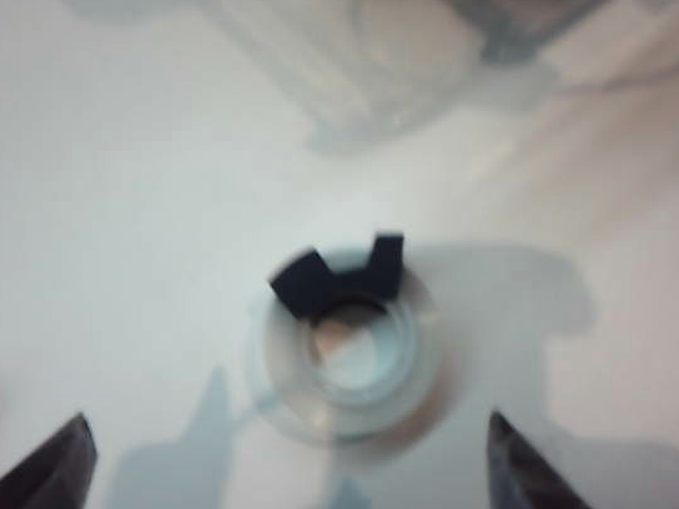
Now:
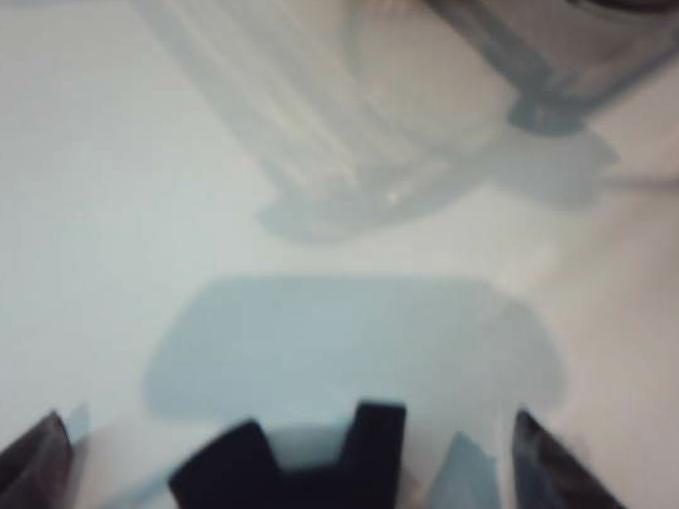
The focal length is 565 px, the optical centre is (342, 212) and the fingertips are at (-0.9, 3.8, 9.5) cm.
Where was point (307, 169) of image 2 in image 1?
[333, 108]
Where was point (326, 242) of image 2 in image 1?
[350, 154]
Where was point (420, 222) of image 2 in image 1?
[415, 134]
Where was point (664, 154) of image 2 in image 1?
[600, 67]
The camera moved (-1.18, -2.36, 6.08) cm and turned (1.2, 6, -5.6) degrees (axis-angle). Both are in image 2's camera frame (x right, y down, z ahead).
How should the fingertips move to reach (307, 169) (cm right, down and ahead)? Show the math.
In image 1: (333, 108)
Lens distortion: small
With the camera's turn undone = (333, 108) rotated by (-1.2, -6, 5.6) degrees = (283, 116)
Shift in y = 116 - 169 = -53 px
Pixels from centre = 116 - 212 = -96 px
Depth = (focal length × move down - pixels from centre × move ahead) / shift = (565 × (-2.36) - (-96) × 6.08) / (-53) = (-1333.4 - (-583.68)) / (-53) = -749.72 / (-53) = 14.1 cm
Right of the camera = (x - centre x) × depth / focal length = (307 - 342) × 14.1 / 565 = -0.9 cm
Down from the camera = (y - centre y) × depth / focal length = (169 - 212) × 14.1 / 565 = -1.1 cm
Offset = (right, down, depth) - fingertips = (-0.9, -1.1, 14.1) - (-0.9, 3.8, 9.5) = (0.0, -4.9, 4.6) cm
Between the fingers? no
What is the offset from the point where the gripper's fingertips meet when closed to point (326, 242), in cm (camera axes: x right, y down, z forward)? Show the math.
In image 1: (350, 154)
Lens distortion: small
With the camera's turn undone = (350, 154) rotated by (-1.2, -6, 5.6) degrees = (296, 164)
Shift in y = 164 - 242 = -78 px
Pixels from centre = 164 - 212 = -48 px
Depth = (focal length × move down - pixels from centre × move ahead) / shift = (565 × (-2.36) - (-48) × 6.08) / (-78) = (-1333.4 - (-291.84)) / (-78) = -1041.56 / (-78) = 13.4 cm
Right of the camera = (x - centre x) × depth / focal length = (326 - 342) × 13.4 / 565 = -0.4 cm
Down from the camera = (y - centre y) × depth / focal length = (242 - 212) × 13.4 / 565 = 0.7 cm
Offset = (right, down, depth) - fingertips = (-0.4, 0.7, 13.4) - (-0.9, 3.8, 9.5) = (0.5, -3.1, 3.9) cm
Between the fingers? no
